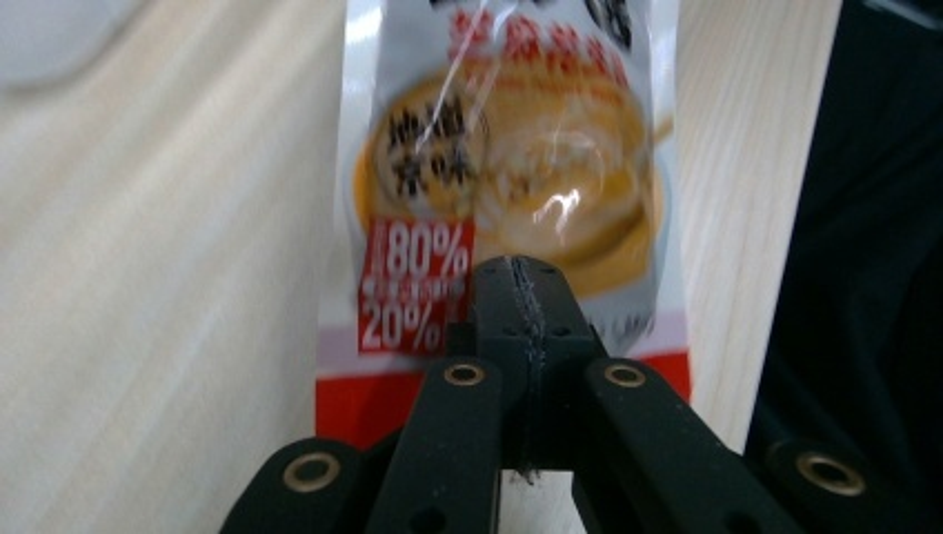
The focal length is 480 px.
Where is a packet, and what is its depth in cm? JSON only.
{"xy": [505, 136], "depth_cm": 11.7}
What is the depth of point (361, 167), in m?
0.111
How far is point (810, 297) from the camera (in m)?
0.224
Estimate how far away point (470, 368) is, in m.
0.069
